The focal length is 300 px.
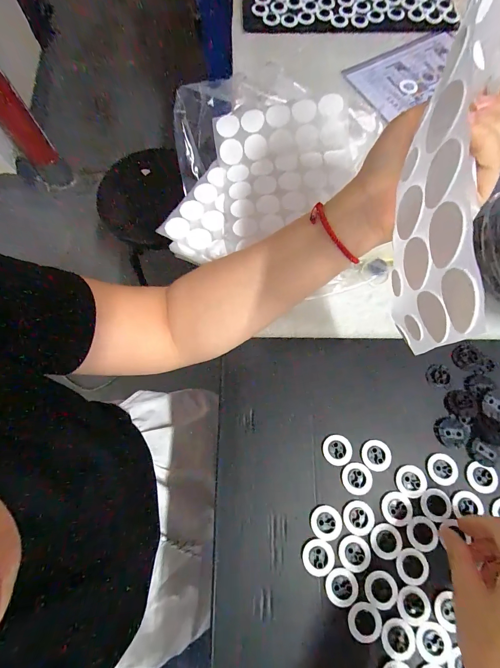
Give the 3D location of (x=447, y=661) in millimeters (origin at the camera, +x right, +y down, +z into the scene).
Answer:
(164, 272, 252)

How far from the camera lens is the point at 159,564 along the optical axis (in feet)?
1.420

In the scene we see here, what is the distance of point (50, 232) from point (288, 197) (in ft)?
0.889

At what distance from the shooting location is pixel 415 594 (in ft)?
0.873

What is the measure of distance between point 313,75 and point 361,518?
59.6 cm

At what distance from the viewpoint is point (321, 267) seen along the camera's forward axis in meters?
0.262

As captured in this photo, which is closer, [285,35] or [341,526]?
[341,526]

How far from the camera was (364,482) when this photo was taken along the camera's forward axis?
294 mm

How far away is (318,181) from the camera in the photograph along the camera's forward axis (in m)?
0.365

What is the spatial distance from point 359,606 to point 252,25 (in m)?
0.803

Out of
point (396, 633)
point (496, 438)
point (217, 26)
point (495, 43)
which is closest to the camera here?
point (495, 43)

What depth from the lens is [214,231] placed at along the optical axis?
1.224ft

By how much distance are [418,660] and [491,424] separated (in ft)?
0.704

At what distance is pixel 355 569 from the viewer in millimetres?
273

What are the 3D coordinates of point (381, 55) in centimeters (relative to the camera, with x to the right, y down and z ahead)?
(20.2, -42.9, 46.5)

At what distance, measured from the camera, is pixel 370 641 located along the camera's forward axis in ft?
0.842

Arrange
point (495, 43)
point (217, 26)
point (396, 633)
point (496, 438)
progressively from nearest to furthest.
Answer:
point (495, 43) < point (396, 633) < point (496, 438) < point (217, 26)

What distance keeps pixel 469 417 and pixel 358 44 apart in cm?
56.6

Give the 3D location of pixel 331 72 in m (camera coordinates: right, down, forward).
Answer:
(0.127, -0.406, 0.468)

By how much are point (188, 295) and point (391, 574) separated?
1.055 ft

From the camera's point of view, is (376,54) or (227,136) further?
(376,54)

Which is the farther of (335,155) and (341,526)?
(335,155)

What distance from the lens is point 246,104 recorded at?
41.7 cm
